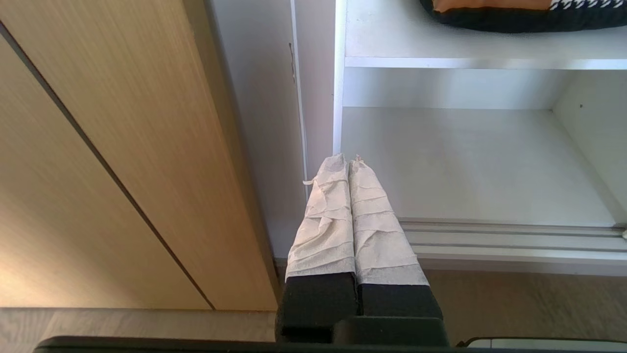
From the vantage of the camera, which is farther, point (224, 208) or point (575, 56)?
point (575, 56)

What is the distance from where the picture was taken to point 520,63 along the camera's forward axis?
53.5 centimetres

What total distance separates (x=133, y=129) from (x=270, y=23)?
195mm

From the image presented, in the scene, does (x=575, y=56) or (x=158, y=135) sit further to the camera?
(x=575, y=56)

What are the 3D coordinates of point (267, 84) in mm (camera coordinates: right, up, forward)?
(-61, 131, 433)

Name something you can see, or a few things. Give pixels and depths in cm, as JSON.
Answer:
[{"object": "wooden panel", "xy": [122, 146], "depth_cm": 31.0}]

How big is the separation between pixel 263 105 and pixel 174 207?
0.185m

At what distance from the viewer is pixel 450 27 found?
585 millimetres

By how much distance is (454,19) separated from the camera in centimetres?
53.6

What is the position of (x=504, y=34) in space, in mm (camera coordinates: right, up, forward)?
(347, 264, 570)

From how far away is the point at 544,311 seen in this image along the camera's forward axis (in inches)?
32.35

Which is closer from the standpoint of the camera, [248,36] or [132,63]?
[132,63]

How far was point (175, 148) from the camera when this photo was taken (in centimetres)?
31.5

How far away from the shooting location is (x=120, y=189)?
1.174 feet

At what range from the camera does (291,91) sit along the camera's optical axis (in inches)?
17.55

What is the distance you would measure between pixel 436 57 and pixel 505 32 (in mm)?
143

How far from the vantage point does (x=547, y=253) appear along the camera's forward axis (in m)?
0.846

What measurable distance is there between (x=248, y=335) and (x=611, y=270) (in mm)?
1007
